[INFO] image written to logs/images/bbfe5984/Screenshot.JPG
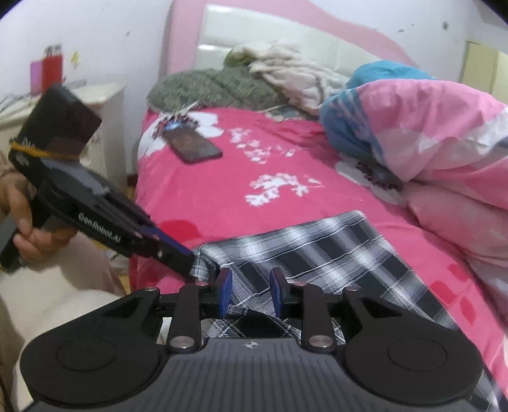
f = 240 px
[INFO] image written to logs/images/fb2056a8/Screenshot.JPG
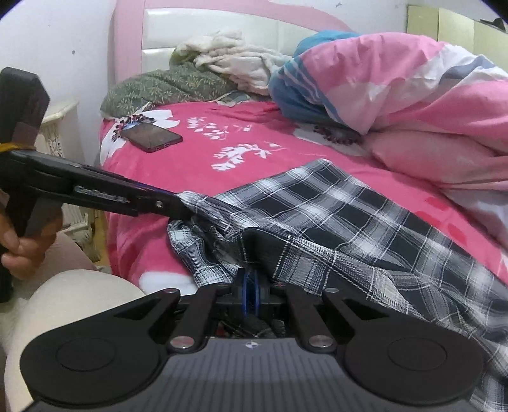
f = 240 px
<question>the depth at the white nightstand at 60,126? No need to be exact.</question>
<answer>roughly 0.47 meters</answer>
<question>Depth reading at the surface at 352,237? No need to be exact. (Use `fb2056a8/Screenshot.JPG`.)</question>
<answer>roughly 0.21 meters</answer>
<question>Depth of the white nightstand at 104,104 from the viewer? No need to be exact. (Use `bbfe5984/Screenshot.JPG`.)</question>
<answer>roughly 0.54 meters</answer>
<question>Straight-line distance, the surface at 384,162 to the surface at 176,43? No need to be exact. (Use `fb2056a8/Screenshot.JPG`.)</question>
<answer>roughly 0.87 meters</answer>
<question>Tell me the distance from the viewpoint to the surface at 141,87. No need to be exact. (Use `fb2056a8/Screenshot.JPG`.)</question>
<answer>roughly 0.62 meters</answer>
